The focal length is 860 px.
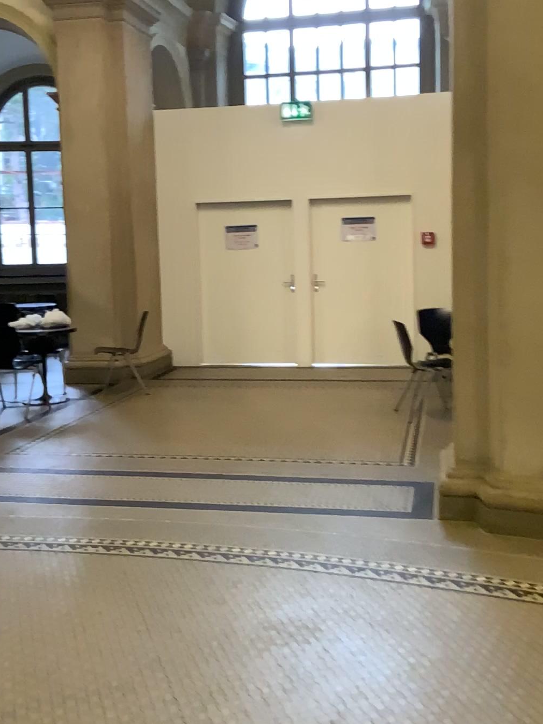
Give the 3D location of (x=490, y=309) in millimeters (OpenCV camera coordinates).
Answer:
(1153, -279, 4517)

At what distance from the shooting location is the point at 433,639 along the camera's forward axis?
129 inches

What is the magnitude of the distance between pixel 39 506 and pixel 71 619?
1471mm

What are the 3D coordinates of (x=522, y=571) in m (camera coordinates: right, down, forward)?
(1.12, 0.93, 3.90)

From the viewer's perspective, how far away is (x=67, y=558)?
4224 mm

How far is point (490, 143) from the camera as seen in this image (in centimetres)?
433

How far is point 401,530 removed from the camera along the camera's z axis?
4.47 metres

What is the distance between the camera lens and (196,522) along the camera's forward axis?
183 inches

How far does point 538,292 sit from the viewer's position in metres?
4.22

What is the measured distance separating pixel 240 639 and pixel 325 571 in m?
0.74

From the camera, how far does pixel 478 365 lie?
4.61m

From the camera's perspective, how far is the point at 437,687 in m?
2.95

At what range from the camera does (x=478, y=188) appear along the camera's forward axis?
14.5 ft

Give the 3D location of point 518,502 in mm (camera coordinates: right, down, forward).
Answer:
(1239, 702, 4361)
